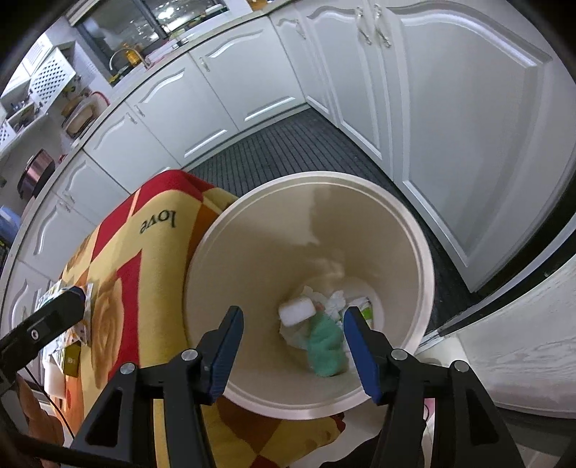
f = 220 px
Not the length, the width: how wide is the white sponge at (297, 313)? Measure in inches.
1.7 in

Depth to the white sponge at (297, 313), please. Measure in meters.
0.370 m

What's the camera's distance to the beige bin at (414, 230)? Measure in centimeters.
18.0 cm

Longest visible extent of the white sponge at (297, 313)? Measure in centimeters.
6.3 cm

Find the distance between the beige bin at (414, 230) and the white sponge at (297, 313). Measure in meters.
0.246 m

